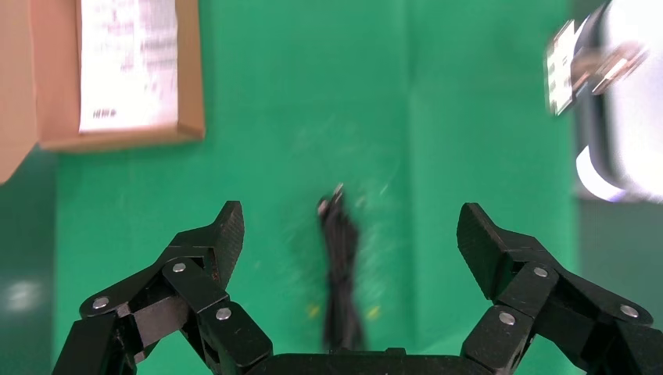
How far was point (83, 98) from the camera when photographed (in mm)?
402

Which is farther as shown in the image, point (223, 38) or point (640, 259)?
point (223, 38)

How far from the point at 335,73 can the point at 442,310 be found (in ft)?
0.876

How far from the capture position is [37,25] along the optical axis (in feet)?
1.227

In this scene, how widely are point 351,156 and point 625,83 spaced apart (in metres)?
0.265

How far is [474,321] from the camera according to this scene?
335mm

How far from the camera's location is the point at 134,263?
39.3 centimetres

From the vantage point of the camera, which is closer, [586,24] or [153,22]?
[586,24]

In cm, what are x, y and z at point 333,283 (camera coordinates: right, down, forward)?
(0.1, 9.6, 35.6)

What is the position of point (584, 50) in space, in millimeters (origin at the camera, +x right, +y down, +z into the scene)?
(239, -134, 320)

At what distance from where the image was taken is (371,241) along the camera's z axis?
13.85 inches

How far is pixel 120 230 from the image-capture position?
39.7cm

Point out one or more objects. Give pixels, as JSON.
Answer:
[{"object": "cable", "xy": [341, 273]}]

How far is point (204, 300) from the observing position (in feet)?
0.299

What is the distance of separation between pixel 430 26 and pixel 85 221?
17.67 inches

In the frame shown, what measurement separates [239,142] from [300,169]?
0.075m

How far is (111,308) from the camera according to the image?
90 millimetres

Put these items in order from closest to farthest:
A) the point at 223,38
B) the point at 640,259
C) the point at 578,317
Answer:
the point at 578,317 < the point at 640,259 < the point at 223,38
